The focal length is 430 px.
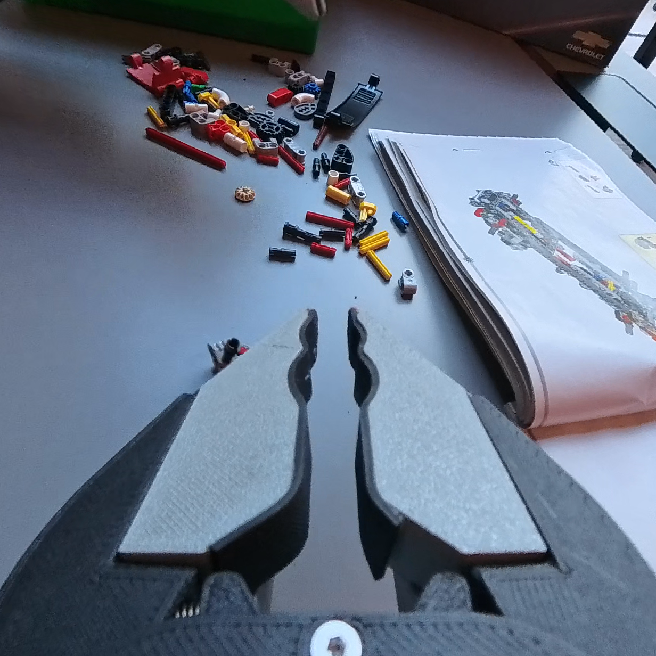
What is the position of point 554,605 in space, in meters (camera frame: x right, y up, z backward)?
(0.031, -0.038, -0.055)

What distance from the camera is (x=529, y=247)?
27.8 centimetres

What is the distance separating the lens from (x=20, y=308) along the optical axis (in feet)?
0.690

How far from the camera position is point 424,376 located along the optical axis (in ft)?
0.331

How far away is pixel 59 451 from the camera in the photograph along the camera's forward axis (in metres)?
0.171

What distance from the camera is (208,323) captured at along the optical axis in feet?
0.727

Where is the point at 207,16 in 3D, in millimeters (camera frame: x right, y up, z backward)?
(-108, 278, -406)

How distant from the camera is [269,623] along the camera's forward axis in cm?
5.0

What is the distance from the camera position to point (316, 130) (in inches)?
13.87

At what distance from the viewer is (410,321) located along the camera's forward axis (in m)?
0.243

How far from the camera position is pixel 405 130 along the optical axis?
375 millimetres

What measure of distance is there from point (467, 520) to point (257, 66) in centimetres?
43.4

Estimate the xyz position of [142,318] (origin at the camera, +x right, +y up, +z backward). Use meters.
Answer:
(-0.093, 0.004, -0.217)

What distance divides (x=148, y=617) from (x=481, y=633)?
0.138 ft

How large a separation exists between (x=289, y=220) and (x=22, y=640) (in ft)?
0.831
